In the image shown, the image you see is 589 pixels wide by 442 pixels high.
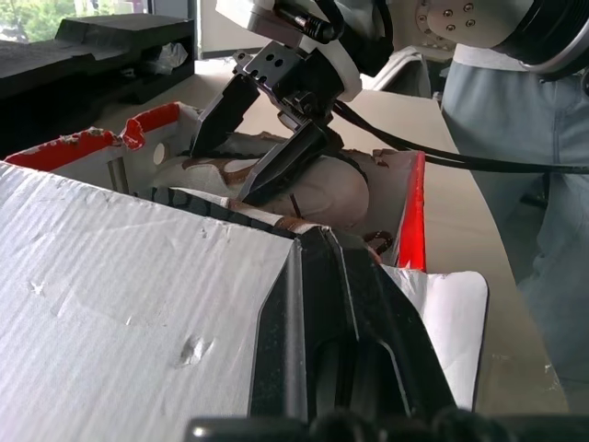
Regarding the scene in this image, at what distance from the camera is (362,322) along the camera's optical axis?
6.1 cm

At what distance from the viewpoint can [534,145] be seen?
24.45 inches

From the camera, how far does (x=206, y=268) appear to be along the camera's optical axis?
0.337 ft

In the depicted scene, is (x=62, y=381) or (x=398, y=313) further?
(x=62, y=381)

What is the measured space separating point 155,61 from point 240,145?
0.35 metres

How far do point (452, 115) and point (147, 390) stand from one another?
2.402 ft

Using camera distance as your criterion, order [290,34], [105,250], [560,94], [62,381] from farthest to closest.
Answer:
[560,94]
[290,34]
[105,250]
[62,381]

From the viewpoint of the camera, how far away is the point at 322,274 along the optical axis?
0.07 meters

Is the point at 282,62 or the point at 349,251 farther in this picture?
the point at 282,62

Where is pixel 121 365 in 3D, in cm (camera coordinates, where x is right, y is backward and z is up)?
(-4.1, -8.7, -3.4)

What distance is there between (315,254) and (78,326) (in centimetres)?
6.5

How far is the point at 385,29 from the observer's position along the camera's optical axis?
0.22 metres

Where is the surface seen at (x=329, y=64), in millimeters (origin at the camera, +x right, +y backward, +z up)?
(21, -212, 93)

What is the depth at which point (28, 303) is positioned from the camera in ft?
0.32

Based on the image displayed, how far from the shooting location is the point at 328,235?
0.274 ft

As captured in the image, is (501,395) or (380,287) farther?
(501,395)

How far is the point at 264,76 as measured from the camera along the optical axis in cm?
21.5

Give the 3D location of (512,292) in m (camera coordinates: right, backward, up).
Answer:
(0.154, -0.255, -0.049)

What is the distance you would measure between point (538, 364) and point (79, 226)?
0.24m

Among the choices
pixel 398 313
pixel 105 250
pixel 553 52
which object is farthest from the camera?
pixel 553 52

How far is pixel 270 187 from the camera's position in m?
0.22

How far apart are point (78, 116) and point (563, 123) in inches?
27.51

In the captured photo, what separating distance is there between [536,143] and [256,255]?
0.68 metres
